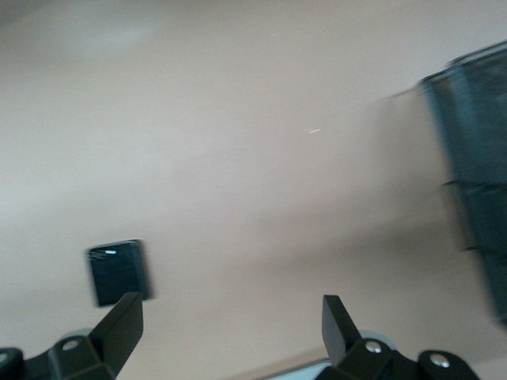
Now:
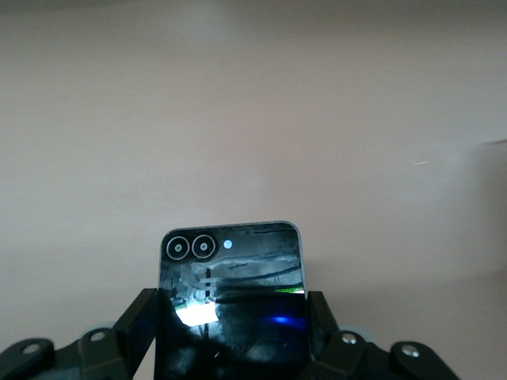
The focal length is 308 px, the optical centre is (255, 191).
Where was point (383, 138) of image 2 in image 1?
[281, 112]
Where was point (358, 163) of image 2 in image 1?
[258, 141]
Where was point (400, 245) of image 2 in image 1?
[302, 210]
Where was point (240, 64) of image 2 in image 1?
[137, 62]
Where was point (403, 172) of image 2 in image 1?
[302, 142]
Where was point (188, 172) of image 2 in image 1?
[111, 174]
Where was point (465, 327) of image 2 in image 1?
[363, 271]
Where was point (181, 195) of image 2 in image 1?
[111, 195]
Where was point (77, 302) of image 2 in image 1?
[53, 287]
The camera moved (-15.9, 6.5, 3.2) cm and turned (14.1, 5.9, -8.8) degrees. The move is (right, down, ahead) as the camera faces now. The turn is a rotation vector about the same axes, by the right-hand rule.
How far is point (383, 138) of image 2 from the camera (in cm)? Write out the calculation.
In image 1: (281, 112)
Lens distortion: small
With the camera's turn undone = (281, 112) rotated by (-14.1, -5.9, 8.8) degrees = (255, 192)
Shift in x = 255 - 383 = -128 px
Pixels from centre = 255 - 255 = 0 px
Depth = (focal length * move right - pixels from centre * move ahead) / shift = (308 * (-15.9) - 0 * 3.2) / (-128) = (-4897.2 - 0) / (-128) = -4897.2 / (-128) = 38.3 cm
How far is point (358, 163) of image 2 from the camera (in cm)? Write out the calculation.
In image 1: (258, 141)
Lens distortion: small
With the camera's turn undone = (258, 141) rotated by (-14.1, -5.9, 8.8) degrees = (228, 216)
Shift in x = 228 - 358 = -130 px
Pixels from centre = 228 - 255 = -27 px
Depth = (focal length * move right - pixels from centre * move ahead) / shift = (308 * (-15.9) - (-27) * 3.2) / (-130) = (-4897.2 - (-86.4)) / (-130) = -4810.8 / (-130) = 37.0 cm
